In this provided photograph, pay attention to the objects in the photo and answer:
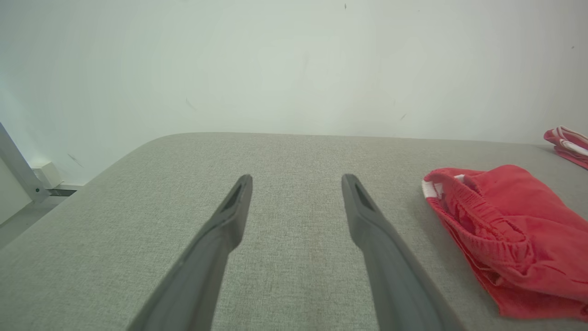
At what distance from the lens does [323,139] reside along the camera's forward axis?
44.4 centimetres

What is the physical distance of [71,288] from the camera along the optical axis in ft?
0.619

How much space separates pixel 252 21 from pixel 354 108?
330 mm

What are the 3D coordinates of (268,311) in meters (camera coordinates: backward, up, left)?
(-0.176, -0.109, 0.021)

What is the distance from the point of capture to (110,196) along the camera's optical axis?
0.977 ft

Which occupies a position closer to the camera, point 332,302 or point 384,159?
point 332,302

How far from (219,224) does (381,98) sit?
61.6cm

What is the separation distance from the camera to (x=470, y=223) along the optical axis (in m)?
0.196

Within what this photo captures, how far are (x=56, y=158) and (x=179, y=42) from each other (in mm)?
628

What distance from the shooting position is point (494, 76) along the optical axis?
54.7 centimetres

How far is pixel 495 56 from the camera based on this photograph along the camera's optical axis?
52.5 centimetres

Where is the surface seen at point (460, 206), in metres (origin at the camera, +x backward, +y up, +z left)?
(-0.211, -0.030, -0.160)

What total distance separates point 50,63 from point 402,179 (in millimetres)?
926

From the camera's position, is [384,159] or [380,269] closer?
[380,269]

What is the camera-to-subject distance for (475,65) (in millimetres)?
538

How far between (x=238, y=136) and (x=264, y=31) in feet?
0.902

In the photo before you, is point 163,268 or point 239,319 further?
point 163,268

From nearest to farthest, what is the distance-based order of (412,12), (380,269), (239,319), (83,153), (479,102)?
(380,269) < (239,319) < (412,12) < (479,102) < (83,153)

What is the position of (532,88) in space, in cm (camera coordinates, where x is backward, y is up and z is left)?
(-55.5, 23.1, -62.7)

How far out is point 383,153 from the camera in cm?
38.7

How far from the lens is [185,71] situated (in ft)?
1.894

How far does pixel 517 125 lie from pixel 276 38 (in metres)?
0.705

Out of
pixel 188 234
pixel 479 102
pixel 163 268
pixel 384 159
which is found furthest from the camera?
pixel 479 102
